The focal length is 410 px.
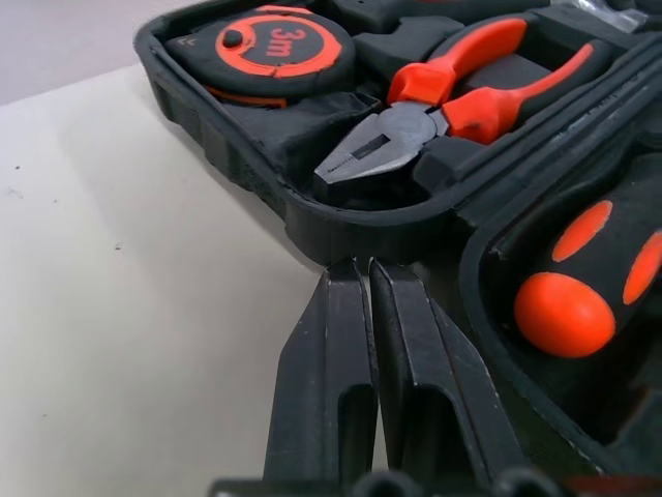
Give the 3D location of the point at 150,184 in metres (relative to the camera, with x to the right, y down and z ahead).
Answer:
(-0.061, -0.022, 0.139)

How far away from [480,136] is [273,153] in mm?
66

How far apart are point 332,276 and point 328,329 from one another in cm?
2.2

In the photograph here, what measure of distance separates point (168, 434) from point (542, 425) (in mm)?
79

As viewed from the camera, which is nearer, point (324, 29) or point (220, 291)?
point (220, 291)

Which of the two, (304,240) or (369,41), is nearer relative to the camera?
(304,240)

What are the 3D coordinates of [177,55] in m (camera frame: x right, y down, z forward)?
(-0.053, -0.068, 0.141)

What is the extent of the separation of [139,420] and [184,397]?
0.011m

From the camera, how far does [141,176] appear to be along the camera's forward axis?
0.461 feet

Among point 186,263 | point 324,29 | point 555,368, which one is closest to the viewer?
point 555,368

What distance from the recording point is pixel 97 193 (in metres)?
0.135

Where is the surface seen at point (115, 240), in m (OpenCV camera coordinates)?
(-0.066, -0.003, 0.125)

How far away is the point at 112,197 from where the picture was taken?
134mm

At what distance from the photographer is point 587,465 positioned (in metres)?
0.070

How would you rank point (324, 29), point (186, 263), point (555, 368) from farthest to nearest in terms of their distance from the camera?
1. point (324, 29)
2. point (186, 263)
3. point (555, 368)

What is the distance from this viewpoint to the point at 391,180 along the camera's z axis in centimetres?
12.0

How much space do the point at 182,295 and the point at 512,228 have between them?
0.295 feet

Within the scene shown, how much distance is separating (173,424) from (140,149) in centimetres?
9.9

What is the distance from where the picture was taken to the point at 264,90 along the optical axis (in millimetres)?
130

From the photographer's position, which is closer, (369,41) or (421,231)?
(421,231)

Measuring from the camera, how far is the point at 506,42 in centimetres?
16.6

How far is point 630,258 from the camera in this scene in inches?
3.89

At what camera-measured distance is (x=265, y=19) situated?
0.152m
